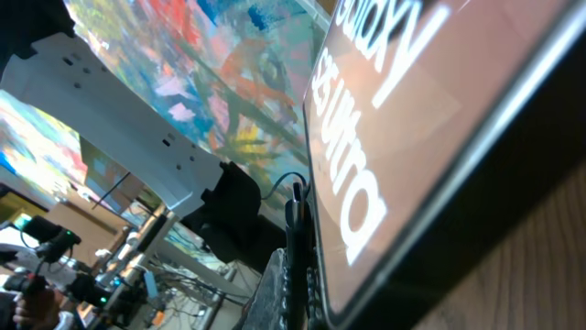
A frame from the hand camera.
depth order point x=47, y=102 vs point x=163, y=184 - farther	point x=163, y=184
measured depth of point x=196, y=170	30.5cm
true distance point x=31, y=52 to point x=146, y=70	101.9cm
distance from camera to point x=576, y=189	20.6cm
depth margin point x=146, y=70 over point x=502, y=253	93.1cm
